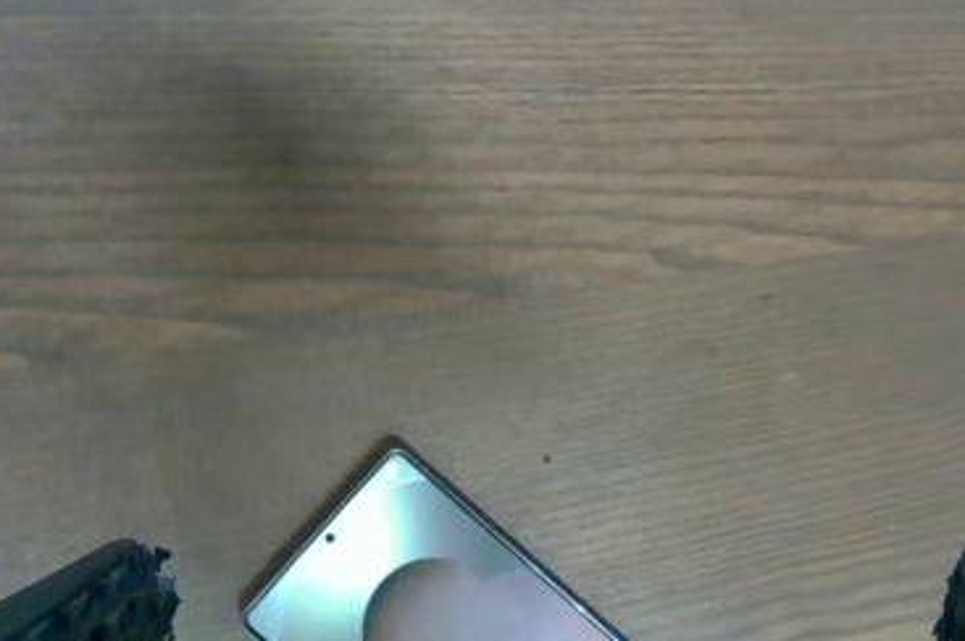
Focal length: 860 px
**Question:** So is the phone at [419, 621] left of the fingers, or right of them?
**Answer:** left

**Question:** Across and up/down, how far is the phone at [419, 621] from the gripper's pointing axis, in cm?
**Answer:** left: 4.9 centimeters and down: 15.8 centimeters

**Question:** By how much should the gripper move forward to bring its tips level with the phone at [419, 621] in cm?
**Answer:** 14.1 centimeters

